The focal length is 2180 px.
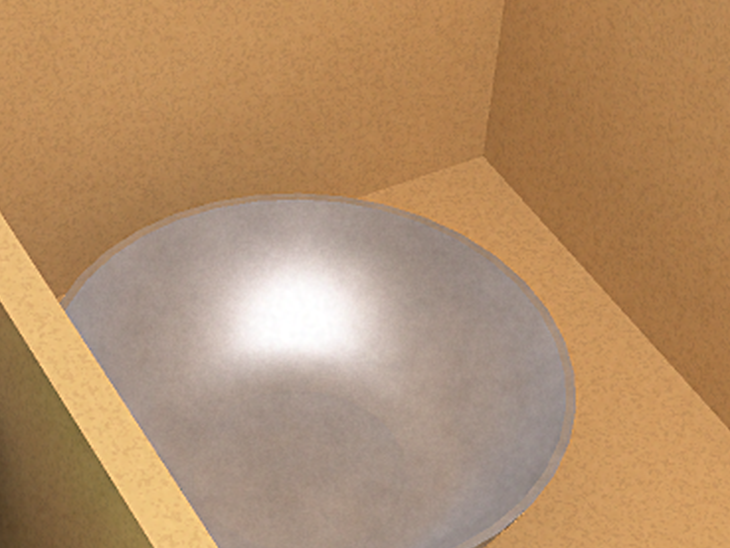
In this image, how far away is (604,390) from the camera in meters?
0.724

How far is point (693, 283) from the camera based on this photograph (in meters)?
0.708

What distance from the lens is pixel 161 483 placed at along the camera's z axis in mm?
463

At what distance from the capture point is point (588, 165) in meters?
0.743

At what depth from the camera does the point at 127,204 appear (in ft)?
2.386

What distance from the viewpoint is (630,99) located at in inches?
27.85

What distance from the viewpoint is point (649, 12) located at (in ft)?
2.239

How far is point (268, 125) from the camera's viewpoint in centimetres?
73.8

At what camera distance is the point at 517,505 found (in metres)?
0.622
